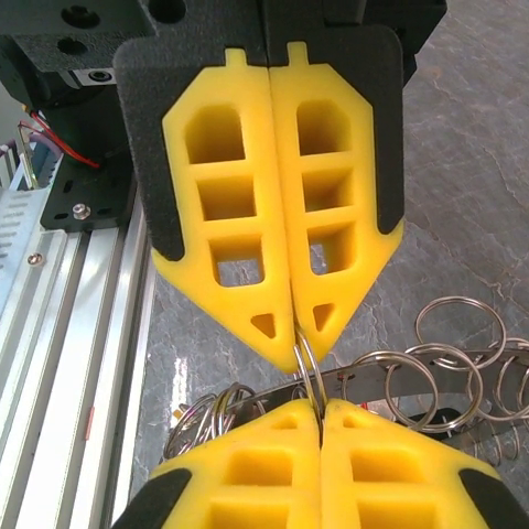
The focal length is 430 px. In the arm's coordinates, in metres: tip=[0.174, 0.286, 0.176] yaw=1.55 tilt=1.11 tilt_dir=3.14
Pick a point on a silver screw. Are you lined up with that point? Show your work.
Silver screw: pixel (81, 209)
Spot straight below the gripper: (336, 519)
Offset right in the image ~ -0.200 m
Offset up in the image ~ 0.211 m
Image right, in the arm's axes = (cos(yaw), sin(yaw)) = (cos(1.55), sin(1.55)) = (0.021, 1.000)
Image up, in the arm's axes = (-sin(yaw), cos(yaw)) = (-1.000, 0.021)
Move = offset right * image right + offset up * image up = -0.200 * (0.021, 1.000) + 0.211 * (-1.000, 0.021) = (-0.215, -0.196) m
New position = tip + move = (0.174, 0.286) + (-0.215, -0.196) = (-0.041, 0.090) m
Distance to move = sqrt((-0.215)**2 + (-0.196)**2) = 0.291 m
Lined up (within 0.02 m)? 0.291 >= 0.02, so no
